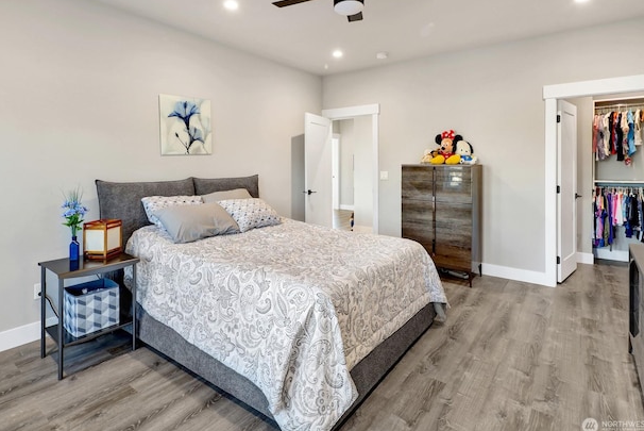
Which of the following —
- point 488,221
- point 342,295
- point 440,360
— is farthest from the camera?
point 488,221

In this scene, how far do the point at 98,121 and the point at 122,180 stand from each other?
20.6 inches

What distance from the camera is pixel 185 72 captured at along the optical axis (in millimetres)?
3755

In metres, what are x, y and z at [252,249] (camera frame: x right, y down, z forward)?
(-0.51, 0.25, 2.68)

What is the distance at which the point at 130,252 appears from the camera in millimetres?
3009

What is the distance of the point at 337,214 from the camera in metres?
9.41

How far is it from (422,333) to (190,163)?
279 centimetres

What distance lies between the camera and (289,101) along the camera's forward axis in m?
5.09

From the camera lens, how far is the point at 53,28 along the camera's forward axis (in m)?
2.83

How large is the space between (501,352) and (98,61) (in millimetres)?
3919

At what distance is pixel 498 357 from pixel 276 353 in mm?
1704

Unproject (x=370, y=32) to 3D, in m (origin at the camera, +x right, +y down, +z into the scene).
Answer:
(0.50, -1.89, 3.82)

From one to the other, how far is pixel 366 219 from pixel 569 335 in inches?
220

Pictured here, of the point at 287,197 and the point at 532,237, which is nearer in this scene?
the point at 532,237

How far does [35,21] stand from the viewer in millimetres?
2741

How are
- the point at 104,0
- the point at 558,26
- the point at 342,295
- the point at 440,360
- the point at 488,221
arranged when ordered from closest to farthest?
1. the point at 342,295
2. the point at 440,360
3. the point at 104,0
4. the point at 558,26
5. the point at 488,221

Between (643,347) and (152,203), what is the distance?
3500 mm

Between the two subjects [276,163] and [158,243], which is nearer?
[158,243]

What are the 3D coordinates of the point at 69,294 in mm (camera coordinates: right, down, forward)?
(-1759, 549, 2558)

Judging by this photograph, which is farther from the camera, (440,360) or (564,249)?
(564,249)

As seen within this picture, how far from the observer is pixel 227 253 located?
2536 millimetres

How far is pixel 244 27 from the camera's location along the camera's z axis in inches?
143

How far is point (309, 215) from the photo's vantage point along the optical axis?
528cm
